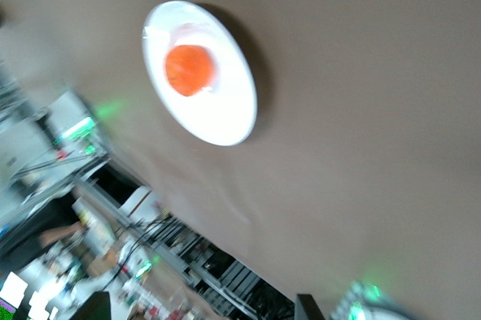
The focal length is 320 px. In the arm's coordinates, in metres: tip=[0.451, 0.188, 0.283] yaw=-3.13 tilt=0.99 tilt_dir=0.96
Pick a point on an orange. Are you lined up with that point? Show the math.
Orange: pixel (190, 69)
Going straight down, the gripper lands at: (406, 81)
Offset right in the image ~ -0.262 m
Offset up in the image ~ -0.066 m, ignoring height (the point only appears above the landing spot because of the viewpoint)
Image right, in the arm's axes = (cos(yaw), sin(yaw)) = (cos(-3.13), sin(-3.13)) = (-1.000, -0.012)
Image up, in the arm's axes = (-sin(yaw), cos(yaw)) = (0.012, -1.000)
Move = offset right * image right + offset up * image up = -0.262 * (-1.000, -0.012) + (-0.066) * (0.012, -1.000) = (0.261, 0.069) m
New position = tip + move = (0.451, 0.188) + (0.261, 0.069) = (0.712, 0.257) m
Length of the move = sqrt(0.261**2 + 0.069**2) = 0.270 m
Lined up (within 0.02 m)? 0.270 >= 0.02, so no
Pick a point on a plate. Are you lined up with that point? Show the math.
Plate: pixel (226, 114)
Going straight down, the gripper lands at: (406, 81)
Offset right in the image ~ -0.219 m
Offset up in the image ~ -0.138 m
Image right, in the arm's axes = (cos(yaw), sin(yaw)) = (cos(-3.13), sin(-3.13)) = (-1.000, -0.012)
Image up, in the arm's axes = (-sin(yaw), cos(yaw)) = (0.012, -1.000)
Move = offset right * image right + offset up * image up = -0.219 * (-1.000, -0.012) + (-0.138) * (0.012, -1.000) = (0.217, 0.141) m
New position = tip + move = (0.451, 0.188) + (0.217, 0.141) = (0.668, 0.329) m
Length of the move = sqrt(0.217**2 + 0.141**2) = 0.259 m
Lined up (within 0.02 m)? 0.259 >= 0.02, so no
